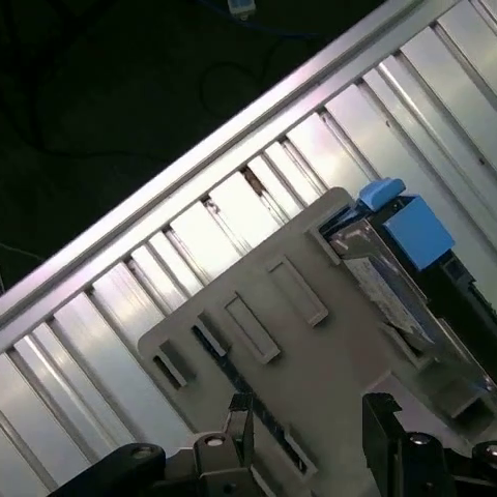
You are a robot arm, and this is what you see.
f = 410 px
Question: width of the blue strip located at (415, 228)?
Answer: 26 mm

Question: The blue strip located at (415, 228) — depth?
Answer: 175 mm

